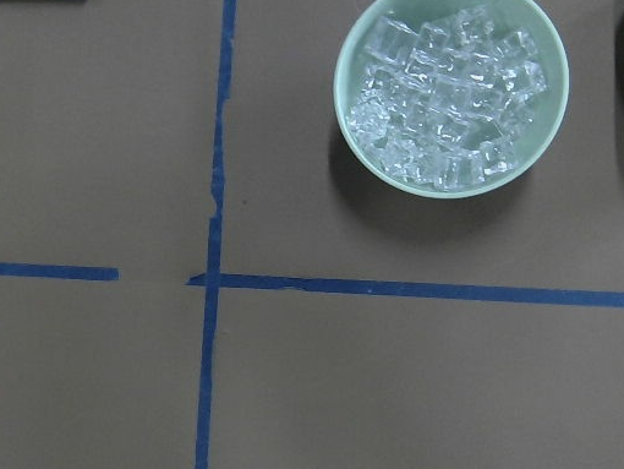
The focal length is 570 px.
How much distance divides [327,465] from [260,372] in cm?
7.9

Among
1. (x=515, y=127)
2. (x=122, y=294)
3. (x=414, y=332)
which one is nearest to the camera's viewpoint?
(x=515, y=127)

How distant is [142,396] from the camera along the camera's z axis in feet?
1.346

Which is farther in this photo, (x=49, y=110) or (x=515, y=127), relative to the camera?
(x=49, y=110)

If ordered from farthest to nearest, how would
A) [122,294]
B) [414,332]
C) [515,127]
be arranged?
[122,294]
[414,332]
[515,127]

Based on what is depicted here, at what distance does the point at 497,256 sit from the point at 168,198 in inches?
9.31

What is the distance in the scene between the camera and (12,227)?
0.429 meters

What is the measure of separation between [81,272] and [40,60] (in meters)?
0.166

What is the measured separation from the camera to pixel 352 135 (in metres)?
0.352

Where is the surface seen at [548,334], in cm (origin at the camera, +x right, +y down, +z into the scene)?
(15.7, 6.7, 37.9)

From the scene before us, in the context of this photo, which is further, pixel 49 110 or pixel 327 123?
pixel 49 110

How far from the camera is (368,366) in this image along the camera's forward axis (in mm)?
392

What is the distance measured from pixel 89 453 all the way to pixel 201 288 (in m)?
0.149

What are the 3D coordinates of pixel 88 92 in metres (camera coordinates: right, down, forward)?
(-0.169, -0.108, 0.426)

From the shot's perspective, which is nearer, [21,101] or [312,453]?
[312,453]

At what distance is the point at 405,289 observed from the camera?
39.1cm

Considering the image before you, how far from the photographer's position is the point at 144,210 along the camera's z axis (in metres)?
0.416

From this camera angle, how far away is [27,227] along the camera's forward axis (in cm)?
42.7

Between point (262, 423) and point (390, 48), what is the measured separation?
0.269 meters

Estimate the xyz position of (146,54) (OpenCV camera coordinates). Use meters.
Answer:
(-0.124, -0.134, 0.422)

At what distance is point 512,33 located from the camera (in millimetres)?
353

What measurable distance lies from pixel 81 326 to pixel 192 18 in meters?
0.243

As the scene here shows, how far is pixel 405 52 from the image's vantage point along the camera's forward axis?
364mm
